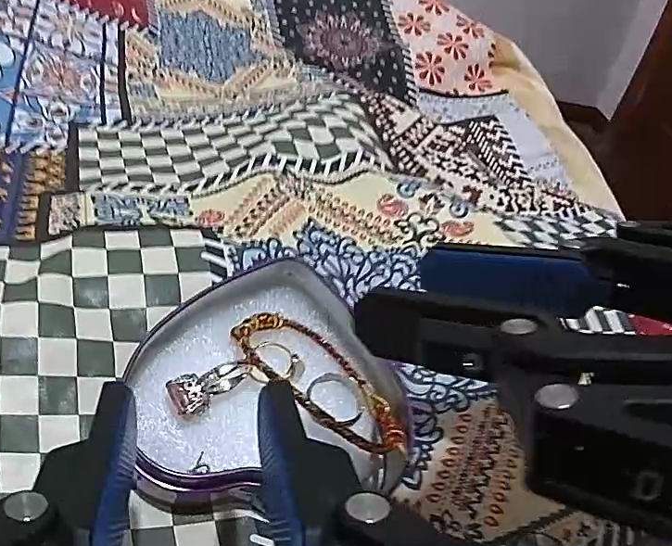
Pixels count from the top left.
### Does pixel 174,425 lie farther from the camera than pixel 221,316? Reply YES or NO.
NO

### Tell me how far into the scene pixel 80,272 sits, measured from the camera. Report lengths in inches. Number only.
8.6

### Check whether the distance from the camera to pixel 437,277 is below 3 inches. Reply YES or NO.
NO

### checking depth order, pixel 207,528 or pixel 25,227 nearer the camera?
pixel 207,528

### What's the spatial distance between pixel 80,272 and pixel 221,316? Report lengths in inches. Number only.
2.6

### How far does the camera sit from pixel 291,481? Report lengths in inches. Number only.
3.6

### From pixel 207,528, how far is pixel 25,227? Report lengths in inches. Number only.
6.5

